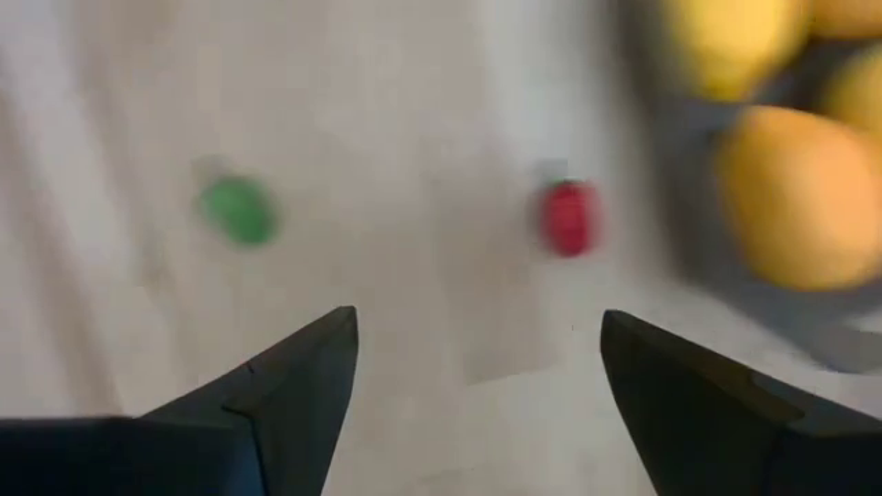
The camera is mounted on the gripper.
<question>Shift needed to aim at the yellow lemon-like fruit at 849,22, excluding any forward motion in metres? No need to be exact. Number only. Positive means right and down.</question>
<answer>[0.14, -0.08]</answer>
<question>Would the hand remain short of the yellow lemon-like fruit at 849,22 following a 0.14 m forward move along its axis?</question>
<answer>No</answer>
